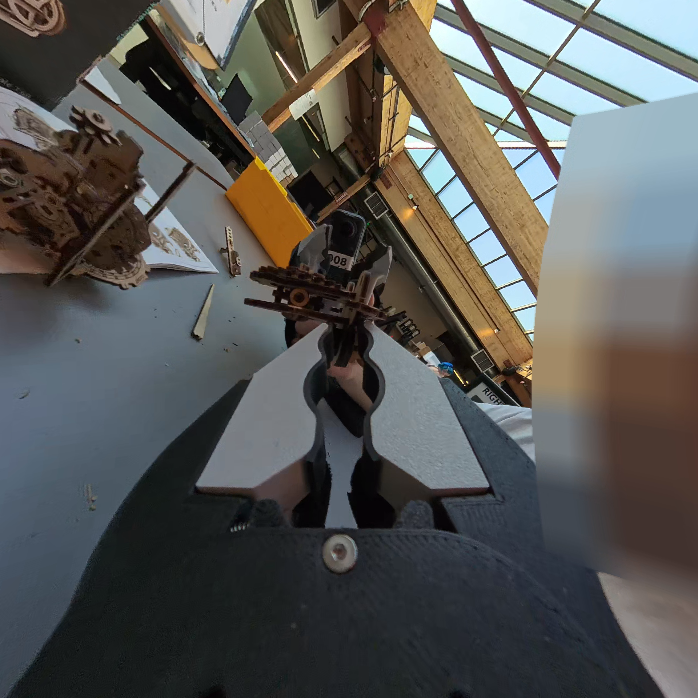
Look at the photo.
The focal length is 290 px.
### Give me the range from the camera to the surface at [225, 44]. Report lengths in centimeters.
41.4cm.

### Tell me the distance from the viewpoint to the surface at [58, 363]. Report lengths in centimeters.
13.3cm.

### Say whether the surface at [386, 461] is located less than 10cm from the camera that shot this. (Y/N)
Y.

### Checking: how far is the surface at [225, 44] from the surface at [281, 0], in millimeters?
6142mm.

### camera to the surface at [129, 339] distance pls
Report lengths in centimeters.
17.6cm.

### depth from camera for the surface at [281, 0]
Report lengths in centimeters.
430.0cm.

